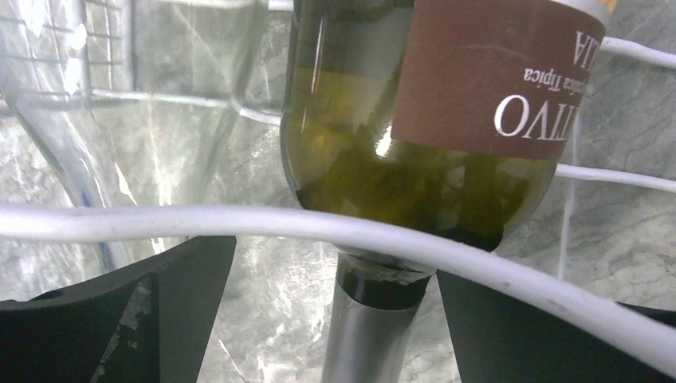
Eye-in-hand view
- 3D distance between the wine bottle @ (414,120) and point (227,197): 129 millimeters.
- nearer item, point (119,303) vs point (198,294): Point (119,303).
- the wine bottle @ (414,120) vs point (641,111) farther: Point (641,111).
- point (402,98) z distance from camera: 66 millimeters.
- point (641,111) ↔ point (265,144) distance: 148 millimeters.
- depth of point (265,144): 159 millimeters.
